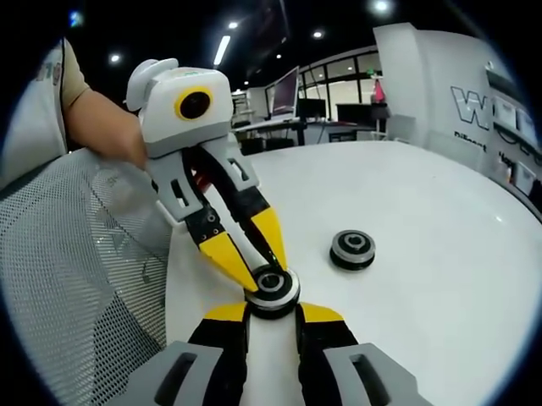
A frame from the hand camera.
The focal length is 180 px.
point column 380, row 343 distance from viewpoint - 8.2 centimeters
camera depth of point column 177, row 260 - 17.6 centimeters
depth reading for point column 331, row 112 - 331.4 centimeters
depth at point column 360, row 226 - 19.8 centimeters
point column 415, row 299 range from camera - 10.3 centimeters
